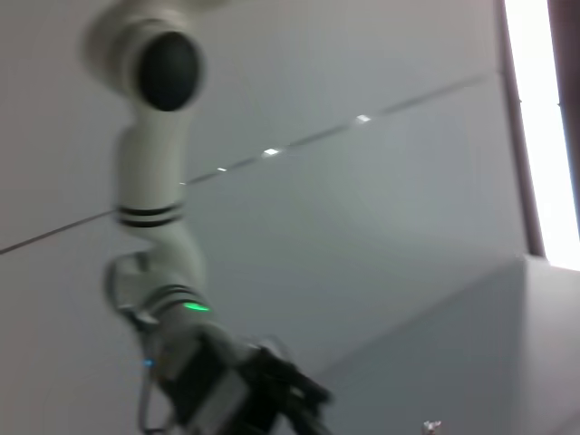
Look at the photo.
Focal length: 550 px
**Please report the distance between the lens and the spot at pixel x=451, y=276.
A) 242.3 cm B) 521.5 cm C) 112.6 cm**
C)

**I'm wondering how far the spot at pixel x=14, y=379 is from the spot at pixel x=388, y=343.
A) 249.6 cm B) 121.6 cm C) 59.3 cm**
C)

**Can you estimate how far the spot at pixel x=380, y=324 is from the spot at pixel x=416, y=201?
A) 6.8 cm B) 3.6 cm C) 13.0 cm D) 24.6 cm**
D)

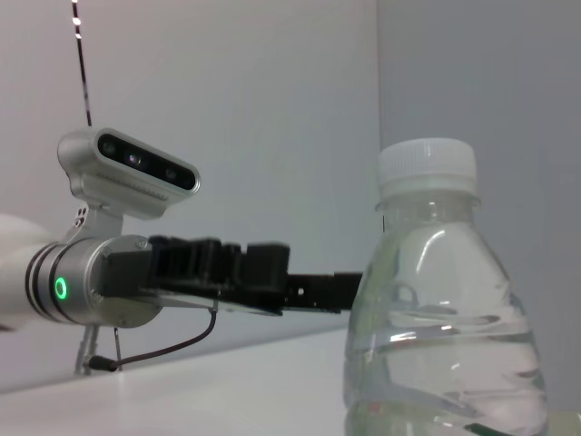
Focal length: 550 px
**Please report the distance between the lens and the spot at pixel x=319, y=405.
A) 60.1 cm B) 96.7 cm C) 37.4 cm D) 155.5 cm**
A)

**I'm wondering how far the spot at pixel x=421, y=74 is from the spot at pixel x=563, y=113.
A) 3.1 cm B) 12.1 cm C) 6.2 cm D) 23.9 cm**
D)

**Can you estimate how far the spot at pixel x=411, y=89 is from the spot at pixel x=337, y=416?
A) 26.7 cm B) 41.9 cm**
B)

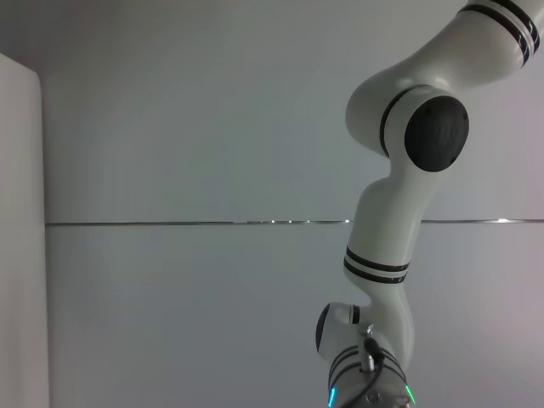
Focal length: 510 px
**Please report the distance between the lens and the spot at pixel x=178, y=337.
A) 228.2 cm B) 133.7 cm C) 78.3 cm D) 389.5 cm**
C)

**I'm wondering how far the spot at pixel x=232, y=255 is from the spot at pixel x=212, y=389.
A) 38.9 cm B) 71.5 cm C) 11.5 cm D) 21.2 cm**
D)

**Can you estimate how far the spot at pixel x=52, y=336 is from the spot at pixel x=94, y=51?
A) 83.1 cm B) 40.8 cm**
B)

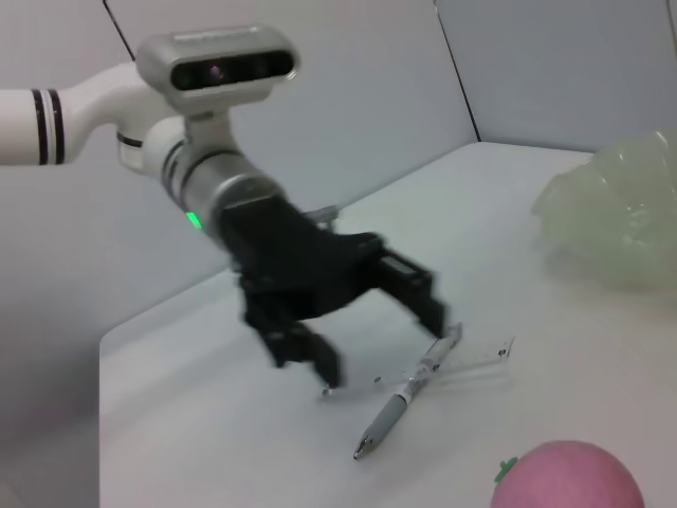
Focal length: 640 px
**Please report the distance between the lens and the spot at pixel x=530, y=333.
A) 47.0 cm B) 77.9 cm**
A)

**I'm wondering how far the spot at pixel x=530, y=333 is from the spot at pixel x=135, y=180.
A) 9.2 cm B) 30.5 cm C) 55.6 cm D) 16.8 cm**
C)

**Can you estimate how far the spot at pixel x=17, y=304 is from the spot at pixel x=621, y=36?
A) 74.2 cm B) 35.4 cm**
A)

